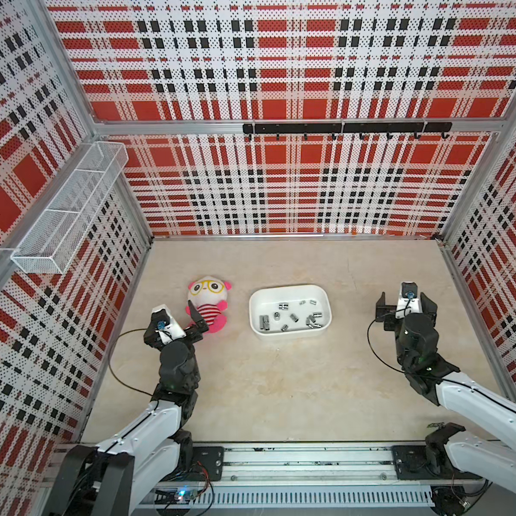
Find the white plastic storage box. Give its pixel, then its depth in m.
(274, 309), 1.028 m
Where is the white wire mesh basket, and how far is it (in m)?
(50, 247), 0.695 m
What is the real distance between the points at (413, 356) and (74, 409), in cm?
87.5
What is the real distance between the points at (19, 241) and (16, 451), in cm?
44.1
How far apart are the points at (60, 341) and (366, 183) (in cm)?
103.4
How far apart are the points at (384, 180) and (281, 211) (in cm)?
39.2
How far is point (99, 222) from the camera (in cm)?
97.3
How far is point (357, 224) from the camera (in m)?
1.279
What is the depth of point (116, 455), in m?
0.447
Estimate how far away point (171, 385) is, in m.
0.650
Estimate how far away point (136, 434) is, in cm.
50.2
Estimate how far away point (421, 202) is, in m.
1.172
